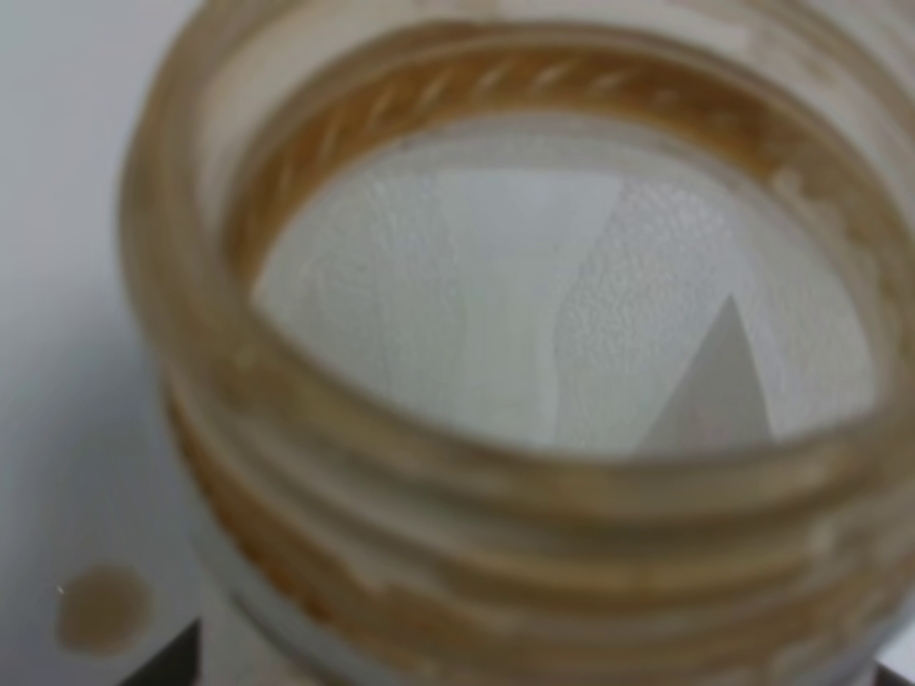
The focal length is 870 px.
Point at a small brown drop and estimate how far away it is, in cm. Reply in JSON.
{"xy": [106, 603], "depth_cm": 16.8}
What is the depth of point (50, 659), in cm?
16.0
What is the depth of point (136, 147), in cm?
23.4
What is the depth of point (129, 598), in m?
0.17
